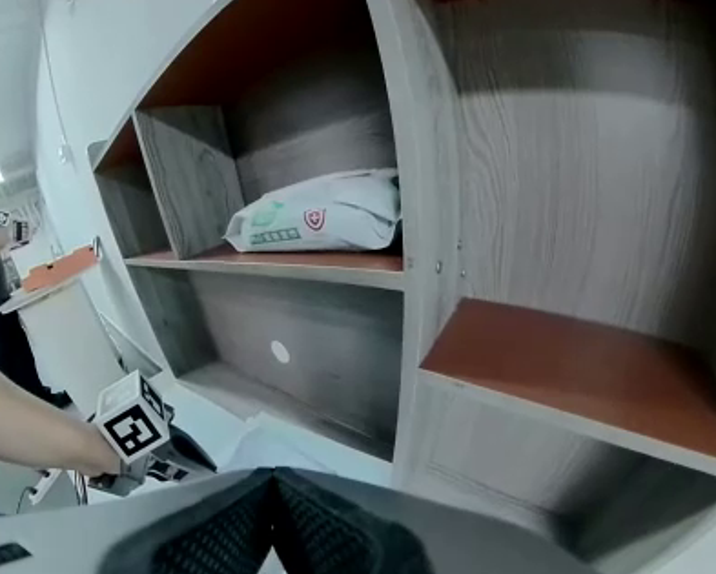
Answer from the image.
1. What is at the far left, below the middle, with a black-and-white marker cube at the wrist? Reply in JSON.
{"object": "a person's arm"}
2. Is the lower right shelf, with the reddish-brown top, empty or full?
The reddish-brown shelf on the right is empty.
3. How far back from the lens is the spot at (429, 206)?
158 mm
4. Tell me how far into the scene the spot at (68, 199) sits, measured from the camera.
1160 mm
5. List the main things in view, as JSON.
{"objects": ["shelving unit", "white printed bag", "person's arm", "marker cube", "black gripper fingers", "white wall"]}
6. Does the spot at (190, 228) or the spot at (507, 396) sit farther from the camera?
the spot at (190, 228)
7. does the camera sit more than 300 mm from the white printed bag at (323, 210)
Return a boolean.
false
